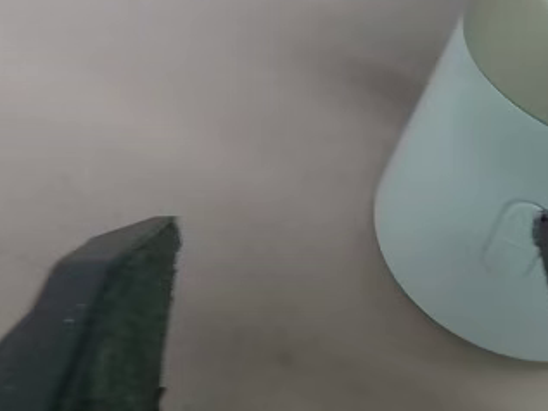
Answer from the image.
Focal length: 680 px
* **depth difference (the spot at pixel (303, 118) farther than the spot at pixel (296, 370)) (inches):** 2.2
* **camera depth of the spot at pixel (458, 251) (inches):** 6.1
* **measured depth of the spot at pixel (59, 337) (inches):** 2.6
* **the spot at pixel (133, 252) camera range (inches):** 3.2
* **est. distance the spot at pixel (158, 170) to the spot at pixel (303, 118) (inches):** 1.9
* **lens-to-spot at pixel (127, 320) distance (inches):** 3.0
* **distance from camera to the spot at pixel (158, 170) (inches):** 7.7
* **real distance the spot at pixel (133, 252) to the spot at pixel (296, 370) (inches):** 3.3
